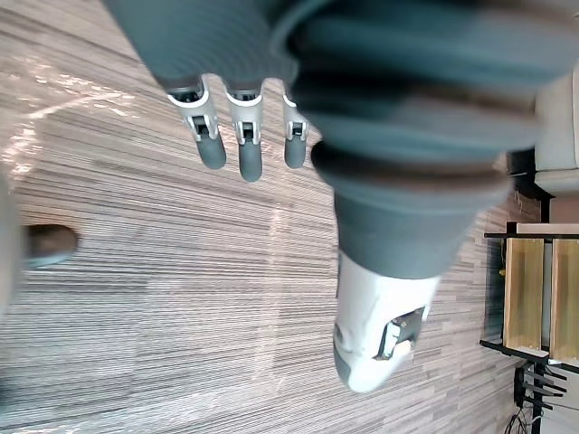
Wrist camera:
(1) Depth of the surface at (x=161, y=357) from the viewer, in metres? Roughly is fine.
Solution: 0.55 metres.
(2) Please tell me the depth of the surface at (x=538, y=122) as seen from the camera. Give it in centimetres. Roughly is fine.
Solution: 6 centimetres.
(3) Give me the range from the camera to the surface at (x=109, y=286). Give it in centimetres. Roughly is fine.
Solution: 50 centimetres.
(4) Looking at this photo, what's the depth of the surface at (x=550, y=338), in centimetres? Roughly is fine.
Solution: 119 centimetres.
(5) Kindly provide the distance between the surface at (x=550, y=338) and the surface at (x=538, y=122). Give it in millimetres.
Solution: 1628 millimetres.
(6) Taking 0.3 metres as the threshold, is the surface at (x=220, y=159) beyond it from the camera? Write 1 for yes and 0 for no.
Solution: 0
